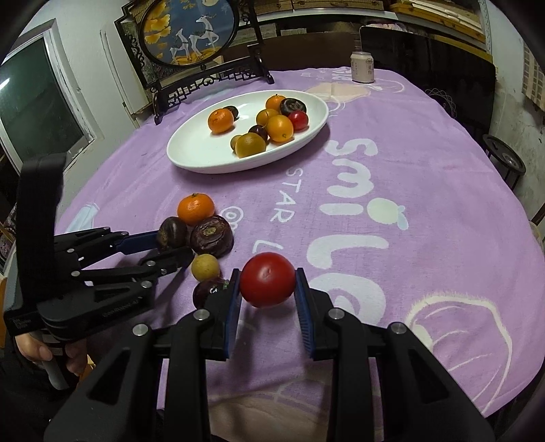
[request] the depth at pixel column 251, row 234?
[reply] 19.1cm
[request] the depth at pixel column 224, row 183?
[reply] 24.6cm
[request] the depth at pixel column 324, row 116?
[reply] 24.1cm
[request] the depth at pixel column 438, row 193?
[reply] 16.7cm
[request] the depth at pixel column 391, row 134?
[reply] 24.5cm
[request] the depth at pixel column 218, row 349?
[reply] 6.3cm
